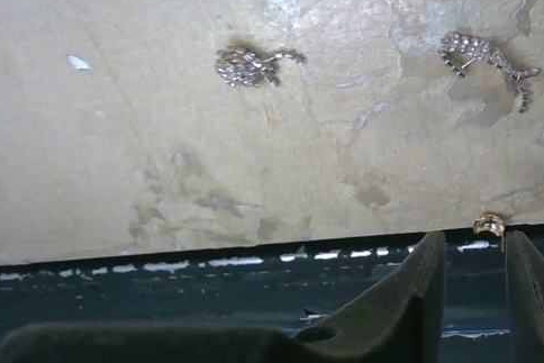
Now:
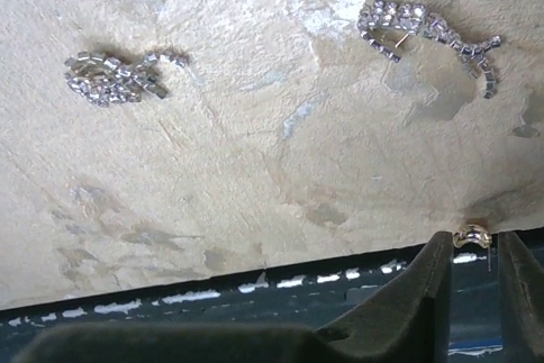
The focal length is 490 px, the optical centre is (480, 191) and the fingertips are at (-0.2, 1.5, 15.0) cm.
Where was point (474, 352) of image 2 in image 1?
[472, 335]
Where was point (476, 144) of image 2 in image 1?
[505, 148]
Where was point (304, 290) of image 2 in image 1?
[337, 263]
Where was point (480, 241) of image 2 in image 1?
[495, 230]
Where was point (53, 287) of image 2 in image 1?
[114, 242]
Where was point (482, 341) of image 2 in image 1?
[480, 325]
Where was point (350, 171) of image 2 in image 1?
[402, 160]
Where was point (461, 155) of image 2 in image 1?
[492, 156]
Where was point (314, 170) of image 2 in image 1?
[374, 156]
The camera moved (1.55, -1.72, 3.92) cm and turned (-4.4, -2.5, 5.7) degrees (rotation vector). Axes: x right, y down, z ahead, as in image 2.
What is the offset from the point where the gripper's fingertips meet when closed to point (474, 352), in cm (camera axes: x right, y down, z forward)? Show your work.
Same point in image 1: (472, 335)
Lens distortion: small
Corrected for the turn = (472, 335) rotated by (4.4, 2.5, -5.7) degrees = (506, 294)
Shift in y = 294 - 352 = -58 px
Pixels from centre = 294 - 191 = 103 px
Depth = (focal length * move down - pixels from centre * move ahead) / shift = (490 * (-1.72) - 103 * 3.92) / (-58) = (-842.8 - 403.76) / (-58) = -1246.56 / (-58) = 21.5 cm
Right of the camera = (x - centre x) * depth / focal length = (474 - 480) * 21.5 / 490 = -0.3 cm
Down from the camera = (y - centre y) * depth / focal length = (352 - 191) * 21.5 / 490 = 7.1 cm
From the fingertips = (right, down, depth) - fingertips = (-0.3, 7.1, 21.5) - (-0.2, 1.5, 15.0) = (-0.1, 5.6, 6.5) cm
Would the fingertips close on that exact spot? no
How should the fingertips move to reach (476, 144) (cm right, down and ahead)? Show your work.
Same point in image 1: (505, 148)
Lens distortion: small
Corrected for the turn = (505, 148) rotated by (4.4, 2.5, -5.7) degrees = (520, 106)
Shift in x = 520 - 476 = 44 px
Pixels from centre = 520 - 480 = 40 px
Depth = (focal length * move right - pixels from centre * move ahead) / shift = (490 * 1.55 - 40 * 3.92) / 44 = (759.5 - 156.8) / 44 = 602.7 / 44 = 13.7 cm
Right of the camera = (x - centre x) * depth / focal length = (476 - 480) * 13.7 / 490 = -0.1 cm
Down from the camera = (y - centre y) * depth / focal length = (144 - 191) * 13.7 / 490 = -1.3 cm
From the fingertips = (right, down, depth) - fingertips = (-0.1, -1.3, 13.7) - (-0.2, 1.5, 15.0) = (0.1, -2.8, -1.3) cm
Would the fingertips close on that exact spot? no
